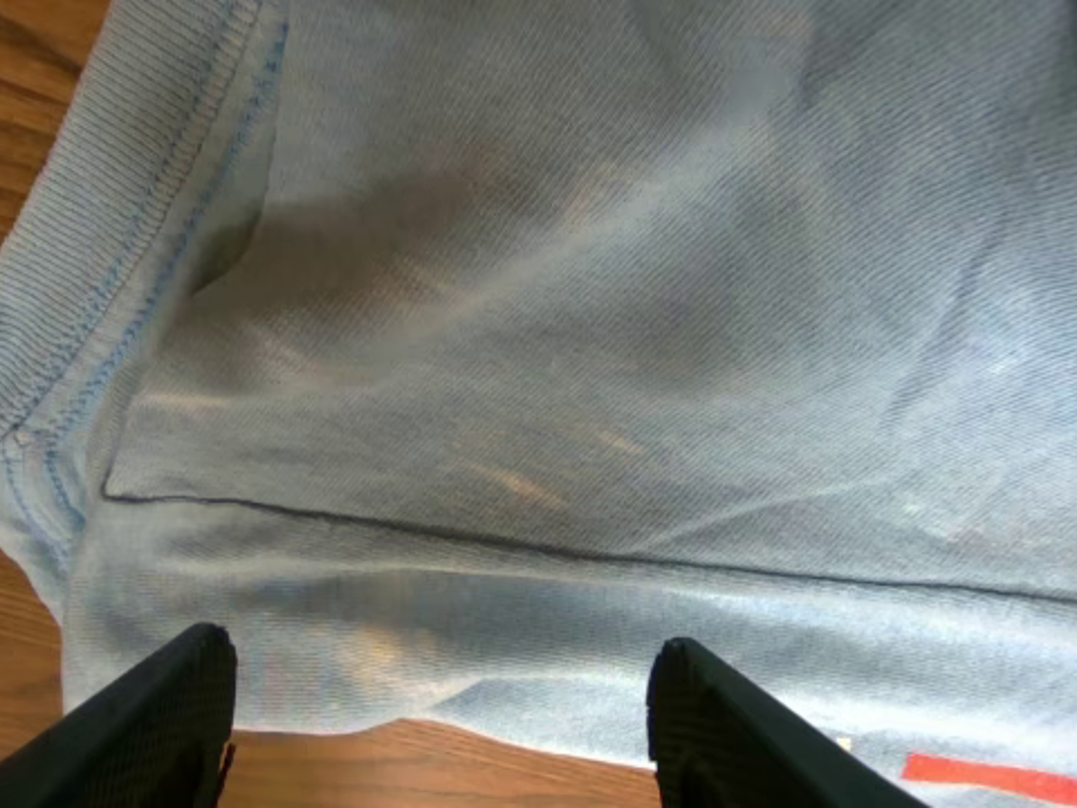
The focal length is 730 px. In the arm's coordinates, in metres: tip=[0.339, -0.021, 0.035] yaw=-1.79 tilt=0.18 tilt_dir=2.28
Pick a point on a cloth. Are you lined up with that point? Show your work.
Cloth: at (557, 333)
Where the gripper would land: (468, 460)
Offset right in the picture ≈ 0.013 m
Offset up in the picture ≈ 0.025 m
Picture right, in the arm's axes = (cos(yaw), sin(yaw)) = (cos(-1.79), sin(-1.79)) = (-0.217, -0.976)
Picture up, in the arm's axes = (-sin(yaw), cos(yaw)) = (0.976, -0.217)
Move = offset right · picture right + offset up · picture up = 0.013 · (-0.217, -0.976) + 0.025 · (0.976, -0.217) = (0.022, -0.018) m
Goal = tip + move = (0.339, -0.021) + (0.022, -0.018) = (0.361, -0.039) m
Length of the move = √(0.022² + (-0.018)²) = 0.028 m
Lined up (within 0.02 m)? 0.028 ≥ 0.02, so no
